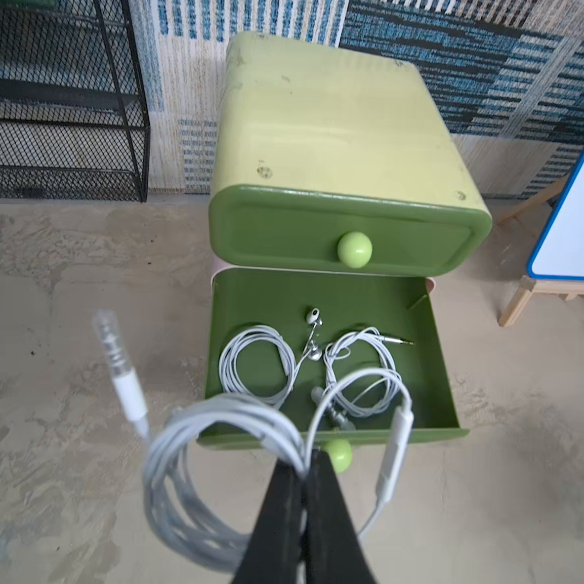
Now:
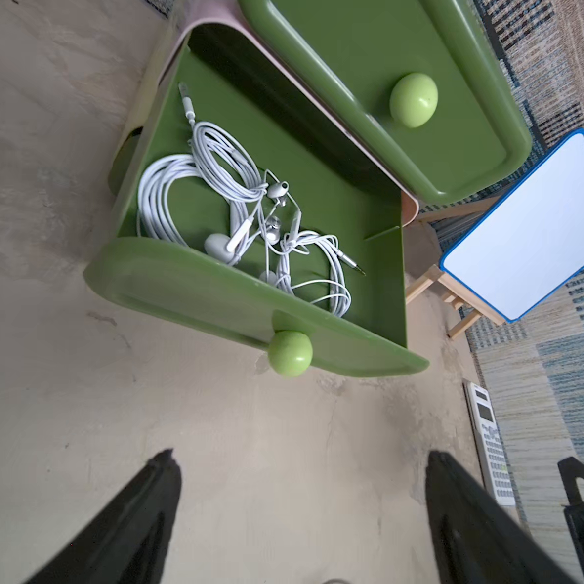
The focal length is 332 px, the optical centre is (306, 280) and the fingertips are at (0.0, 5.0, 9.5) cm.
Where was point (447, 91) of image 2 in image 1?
[379, 228]
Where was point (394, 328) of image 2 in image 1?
[446, 392]
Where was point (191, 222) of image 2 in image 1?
[259, 376]
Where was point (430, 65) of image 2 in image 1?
[354, 226]
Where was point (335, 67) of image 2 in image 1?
[295, 254]
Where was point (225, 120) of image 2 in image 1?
[258, 300]
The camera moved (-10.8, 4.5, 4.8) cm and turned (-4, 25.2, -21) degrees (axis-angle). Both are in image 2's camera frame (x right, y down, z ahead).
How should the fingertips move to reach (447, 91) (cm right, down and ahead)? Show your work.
In image 1: (379, 228)
Lens distortion: small
Without the rotation = (379, 228) rotated by (4, -25.2, 21) degrees = (252, 208)
Shift in x = 252 − 447 = -195 px
Pixels from centre = 252 − 306 = -54 px
Depth = (focal length × move right − pixels from centre × move ahead) ÷ shift = (332 × (-10.8) − (-54) × 4.8) ÷ (-195) = (-3585.6 − (-259.2)) ÷ (-195) = -3326.4 ÷ (-195) = 17.1 cm
Right of the camera ≈ 7.3 cm
Down from the camera ≈ -9.2 cm
Offset = (right, down, depth) − fingertips = (7.3, -9.2, 17.1) − (0.0, 5.0, 9.5) = (7.3, -14.2, 7.6) cm
Between the fingers? no
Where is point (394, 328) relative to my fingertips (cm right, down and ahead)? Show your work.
In image 1: (446, 392)
Lens distortion: small
Without the rotation = (446, 392) rotated by (4, -25.2, 21) degrees = (253, 375)
Shift in x = 253 − 394 = -141 px
Pixels from centre = 253 − 306 = -53 px
Depth = (focal length × move right − pixels from centre × move ahead) ÷ shift = (332 × (-10.8) − (-53) × 4.8) ÷ (-141) = (-3585.6 − (-254.4)) ÷ (-141) = -3331.2 ÷ (-141) = 23.6 cm
Right of the camera ≈ 6.3 cm
Down from the camera ≈ 3.2 cm
Offset = (right, down, depth) − fingertips = (6.3, 3.2, 23.6) − (0.0, 5.0, 9.5) = (6.3, -1.8, 14.1) cm
Between the fingers? no
